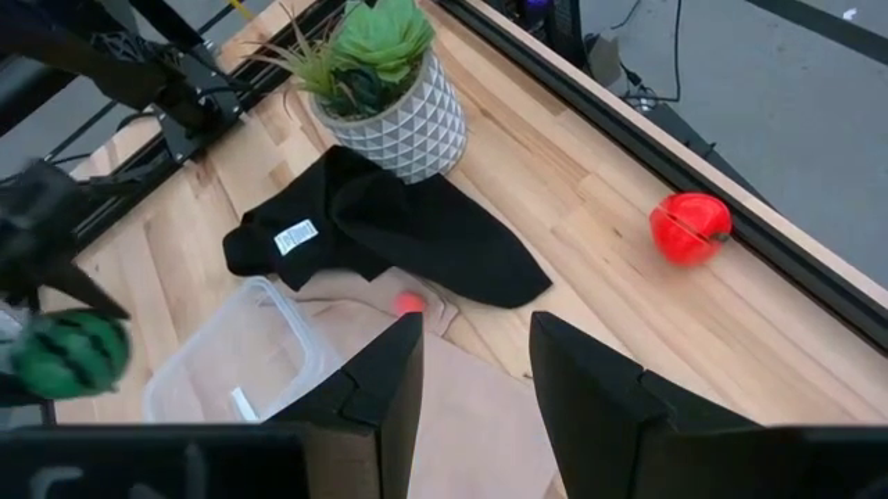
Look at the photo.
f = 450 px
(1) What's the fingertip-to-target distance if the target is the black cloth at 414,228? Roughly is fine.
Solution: 14 inches
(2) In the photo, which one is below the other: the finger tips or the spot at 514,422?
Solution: the spot at 514,422
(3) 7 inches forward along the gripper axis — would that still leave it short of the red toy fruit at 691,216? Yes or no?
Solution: yes
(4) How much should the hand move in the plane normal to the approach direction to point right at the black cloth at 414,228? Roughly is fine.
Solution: 2 inches left, 3 inches down
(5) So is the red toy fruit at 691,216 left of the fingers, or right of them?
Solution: right
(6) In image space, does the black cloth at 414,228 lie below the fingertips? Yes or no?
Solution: no
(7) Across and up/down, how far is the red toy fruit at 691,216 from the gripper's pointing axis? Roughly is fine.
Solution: 7 inches right, 2 inches down
